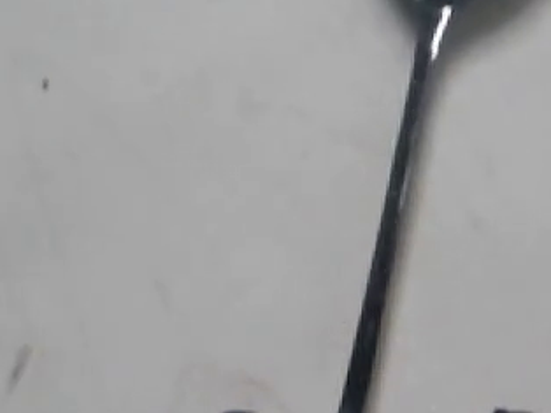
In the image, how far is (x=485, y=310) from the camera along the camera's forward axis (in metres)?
0.149

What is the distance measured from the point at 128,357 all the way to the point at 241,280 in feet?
0.082

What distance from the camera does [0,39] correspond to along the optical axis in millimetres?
159

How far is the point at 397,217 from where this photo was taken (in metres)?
0.149

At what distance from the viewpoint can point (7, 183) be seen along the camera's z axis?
0.160 m

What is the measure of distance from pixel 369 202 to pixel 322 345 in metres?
0.027

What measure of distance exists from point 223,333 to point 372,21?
6.0 centimetres

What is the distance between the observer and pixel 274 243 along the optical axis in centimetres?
15.3

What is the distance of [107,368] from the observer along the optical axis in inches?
6.29

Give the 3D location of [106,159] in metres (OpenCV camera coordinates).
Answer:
(-0.029, -0.008, 0.157)

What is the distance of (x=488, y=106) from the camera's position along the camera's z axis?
0.480 ft

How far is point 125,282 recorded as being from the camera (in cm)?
15.8

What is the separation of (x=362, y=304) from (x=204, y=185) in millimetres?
35

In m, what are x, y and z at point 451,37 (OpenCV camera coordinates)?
(0.030, -0.029, 0.146)

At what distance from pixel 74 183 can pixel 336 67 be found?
50 mm

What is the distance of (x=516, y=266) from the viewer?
0.147 m

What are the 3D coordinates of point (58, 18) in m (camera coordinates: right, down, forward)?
(-0.037, -0.032, 0.157)

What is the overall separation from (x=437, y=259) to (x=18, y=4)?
3.33 inches
